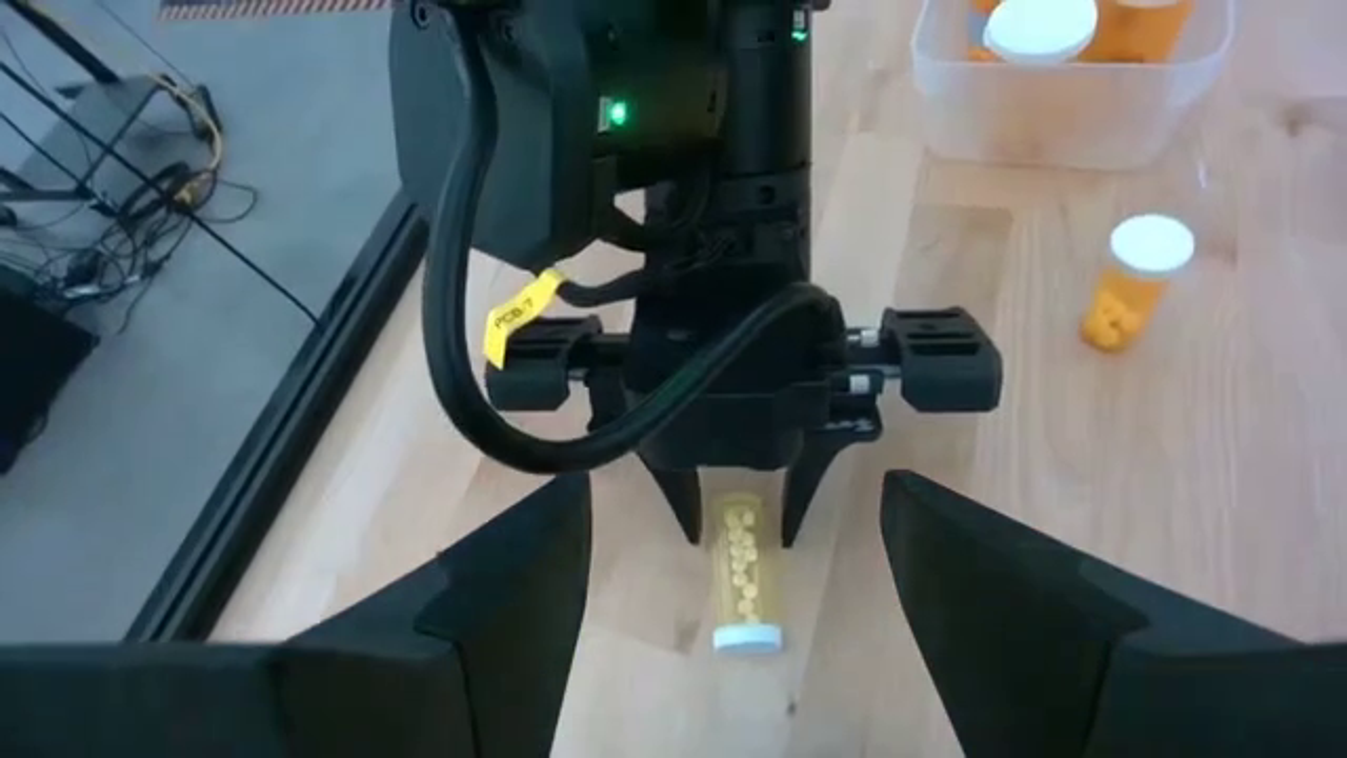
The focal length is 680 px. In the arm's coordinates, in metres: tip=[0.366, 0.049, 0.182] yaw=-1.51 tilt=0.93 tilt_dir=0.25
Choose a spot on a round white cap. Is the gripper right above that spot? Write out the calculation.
Round white cap: pixel (1152, 241)
Going straight down, the gripper lands at: (829, 682)
Error right in the image ≈ 0.138 m
Error up in the image ≈ 0.134 m
Image right, in the arm's axes = (cos(yaw), sin(yaw)) = (cos(-1.51), sin(-1.51)) = (0.061, -0.998)
Image up, in the arm's axes = (-sin(yaw), cos(yaw)) = (0.998, 0.061)
Move = error right × image right + error up × image up = 0.138 × (0.061, -0.998) + 0.134 × (0.998, 0.061) = (0.142, -0.130) m
Goal = tip + move = (0.366, 0.049) + (0.142, -0.130) = (0.508, -0.081) m
Length of the move = √(0.142² + (-0.130)²) = 0.193 m
Lined up (within 0.02 m)? 0.193 ≥ 0.02, so no
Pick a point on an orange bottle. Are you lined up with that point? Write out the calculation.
Orange bottle: pixel (1143, 45)
Going straight down, the gripper lands at: (829, 682)
Error right in the image ≈ 0.179 m
Error up in the image ≈ 0.256 m
Image right, in the arm's axes = (cos(yaw), sin(yaw)) = (cos(-1.51), sin(-1.51)) = (0.061, -0.998)
Image up, in the arm's axes = (-sin(yaw), cos(yaw)) = (0.998, 0.061)
Move = error right × image right + error up × image up = 0.179 × (0.061, -0.998) + 0.256 × (0.998, 0.061) = (0.266, -0.163) m
Goal = tip + move = (0.366, 0.049) + (0.266, -0.163) = (0.632, -0.114) m
Length of the move = √(0.266² + (-0.163)²) = 0.312 m
Lined up (within 0.02 m)? 0.312 ≥ 0.02, so no
